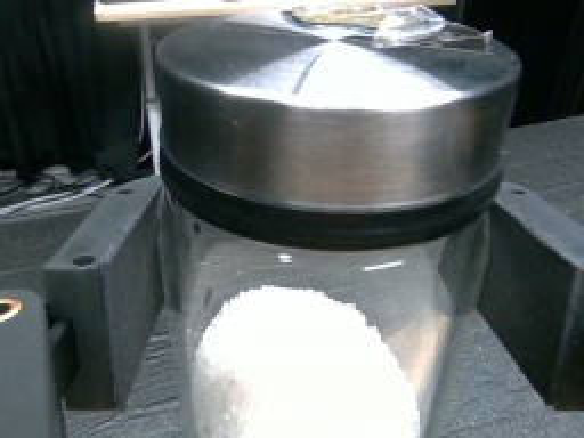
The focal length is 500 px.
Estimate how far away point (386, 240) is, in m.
0.07
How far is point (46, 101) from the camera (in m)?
1.95
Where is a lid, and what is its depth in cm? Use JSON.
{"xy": [334, 133], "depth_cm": 6.1}
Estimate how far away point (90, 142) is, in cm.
204.2
